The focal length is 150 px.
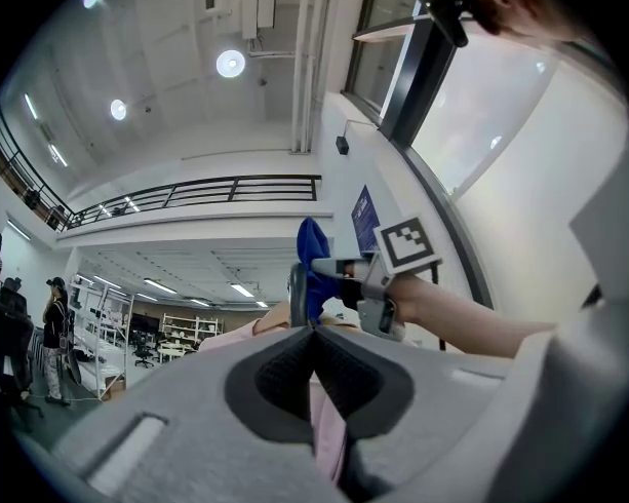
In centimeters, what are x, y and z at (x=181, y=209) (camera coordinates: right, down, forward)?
(-174.2, -55.0, 162.9)

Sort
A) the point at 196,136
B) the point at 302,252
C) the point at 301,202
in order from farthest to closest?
1. the point at 196,136
2. the point at 301,202
3. the point at 302,252

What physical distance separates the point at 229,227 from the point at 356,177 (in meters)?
1.465

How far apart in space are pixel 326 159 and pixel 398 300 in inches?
86.96

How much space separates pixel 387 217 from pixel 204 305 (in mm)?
6065

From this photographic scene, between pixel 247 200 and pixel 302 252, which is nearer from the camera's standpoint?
pixel 302 252

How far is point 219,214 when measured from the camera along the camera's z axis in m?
1.646

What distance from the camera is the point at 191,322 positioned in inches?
174.37

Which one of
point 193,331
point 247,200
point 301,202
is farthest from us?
point 193,331

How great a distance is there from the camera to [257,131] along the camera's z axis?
2.787 m

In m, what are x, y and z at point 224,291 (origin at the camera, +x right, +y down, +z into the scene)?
(-2.481, 1.082, 3.841)

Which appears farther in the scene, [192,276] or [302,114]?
[192,276]

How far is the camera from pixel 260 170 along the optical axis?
2.583m

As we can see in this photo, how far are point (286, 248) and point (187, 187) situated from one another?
2129mm

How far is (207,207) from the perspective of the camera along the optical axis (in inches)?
65.52

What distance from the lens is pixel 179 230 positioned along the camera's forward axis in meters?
1.593

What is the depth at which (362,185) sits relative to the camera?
3.059 ft

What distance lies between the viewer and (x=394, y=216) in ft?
2.067

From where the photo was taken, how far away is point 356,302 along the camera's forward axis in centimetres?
22.5

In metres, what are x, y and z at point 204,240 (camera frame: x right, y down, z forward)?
(-1.297, -0.131, 1.612)

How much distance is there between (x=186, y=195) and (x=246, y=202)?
1.444 meters

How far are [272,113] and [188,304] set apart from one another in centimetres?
639.4

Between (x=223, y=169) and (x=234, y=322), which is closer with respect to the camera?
(x=223, y=169)
